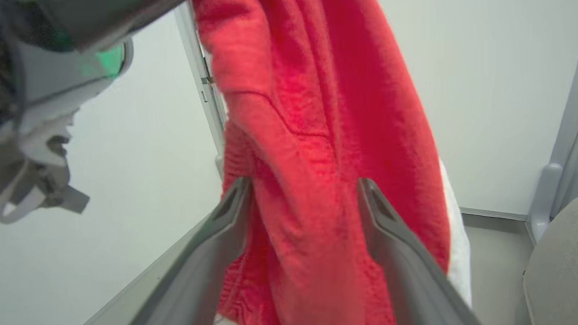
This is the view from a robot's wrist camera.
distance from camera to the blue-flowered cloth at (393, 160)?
not found
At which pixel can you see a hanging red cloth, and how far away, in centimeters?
(316, 133), 11 centimeters
